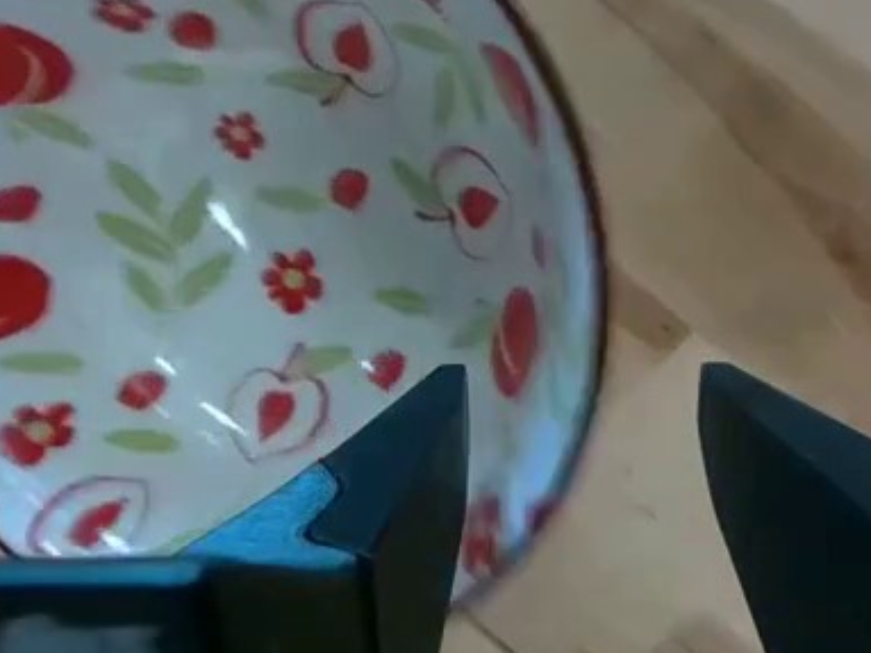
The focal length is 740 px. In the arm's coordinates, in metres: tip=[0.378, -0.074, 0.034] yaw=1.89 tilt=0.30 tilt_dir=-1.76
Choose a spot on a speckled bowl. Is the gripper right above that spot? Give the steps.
Speckled bowl: at (208, 178)
Going straight down, the gripper lands at: (640, 326)
Gap right in the image ≈ -0.085 m
Gap up in the image ≈ 0.029 m
Image right, in the arm's axes = (cos(yaw), sin(yaw)) = (cos(1.89), sin(1.89)) = (-0.314, 0.949)
Image up, in the arm's axes = (-sin(yaw), cos(yaw)) = (-0.949, -0.314)
Move = gap right × image right + gap up × image up = -0.085 × (-0.314, 0.949) + 0.029 × (-0.949, -0.314) = (-0.001, -0.090) m
New position = tip + move = (0.378, -0.074) + (-0.001, -0.090) = (0.377, -0.164) m
Distance to move = √((-0.001)² + (-0.090)²) = 0.090 m
Lined up (within 0.02 m)? 0.090 ≥ 0.02, so no
